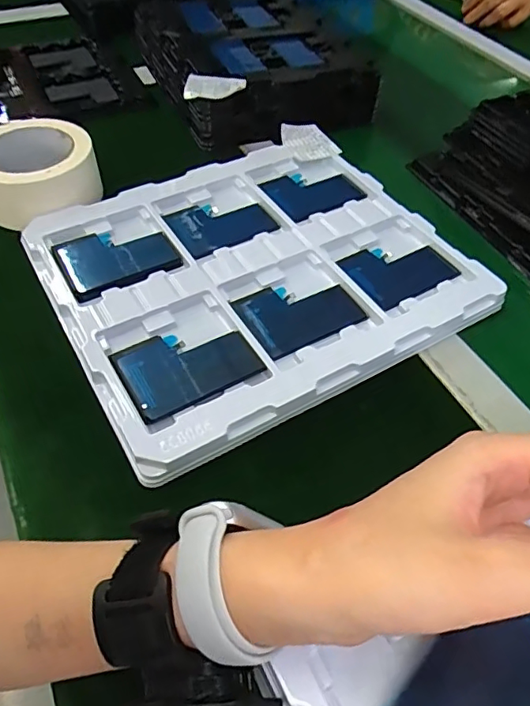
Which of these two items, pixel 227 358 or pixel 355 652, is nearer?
pixel 355 652

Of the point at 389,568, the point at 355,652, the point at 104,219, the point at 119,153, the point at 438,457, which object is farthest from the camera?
the point at 119,153

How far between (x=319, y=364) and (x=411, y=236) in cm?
18.7

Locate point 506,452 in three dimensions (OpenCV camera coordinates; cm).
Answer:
(8.3, 3.4, 18.3)

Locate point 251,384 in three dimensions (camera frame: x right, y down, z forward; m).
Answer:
(-0.009, 0.023, 0.384)

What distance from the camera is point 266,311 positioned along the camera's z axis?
17.20 inches

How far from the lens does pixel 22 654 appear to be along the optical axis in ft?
0.78

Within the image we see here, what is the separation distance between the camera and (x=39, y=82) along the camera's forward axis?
2.239ft

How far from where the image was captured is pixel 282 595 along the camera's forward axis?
6.97 inches

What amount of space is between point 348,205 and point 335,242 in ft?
0.20

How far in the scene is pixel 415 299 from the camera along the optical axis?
0.44m

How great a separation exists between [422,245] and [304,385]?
205 mm

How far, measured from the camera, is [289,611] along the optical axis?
0.583ft

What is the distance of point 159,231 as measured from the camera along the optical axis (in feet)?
1.65

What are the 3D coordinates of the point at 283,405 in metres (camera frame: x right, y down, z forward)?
(0.013, 0.036, 0.373)

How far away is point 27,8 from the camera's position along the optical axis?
2.725 ft

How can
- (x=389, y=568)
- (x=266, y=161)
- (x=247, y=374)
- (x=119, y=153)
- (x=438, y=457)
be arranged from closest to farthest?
(x=389, y=568)
(x=438, y=457)
(x=247, y=374)
(x=266, y=161)
(x=119, y=153)

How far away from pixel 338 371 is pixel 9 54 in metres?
0.68

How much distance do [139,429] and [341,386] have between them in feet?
0.48

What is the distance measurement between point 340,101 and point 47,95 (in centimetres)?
35.8

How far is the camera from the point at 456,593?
152 mm

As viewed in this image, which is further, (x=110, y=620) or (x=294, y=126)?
(x=294, y=126)
